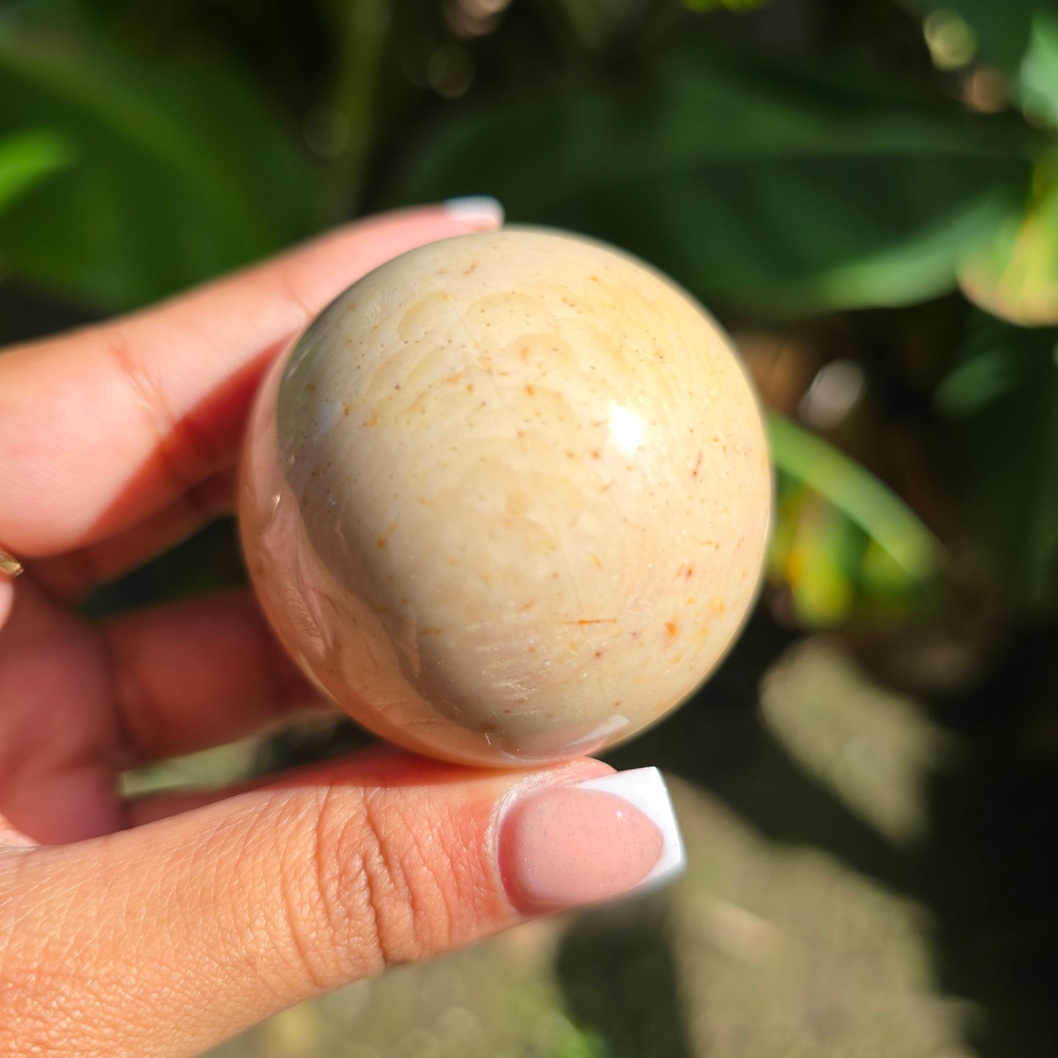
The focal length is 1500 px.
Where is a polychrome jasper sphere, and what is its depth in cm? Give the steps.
Position in the image: (507, 498)
Endpoints: (363, 723), (655, 274)
Size in pixels = sqrt((655 - 363)^2 + (723 - 274)^2) = 536 px
Actual size: about 5.7 cm
Depth = focal length * actual size / size in pixels = 1500 * 5.7 / 536 = 16.0 cm
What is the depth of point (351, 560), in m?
0.158
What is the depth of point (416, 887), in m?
0.174
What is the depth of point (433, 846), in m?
0.173
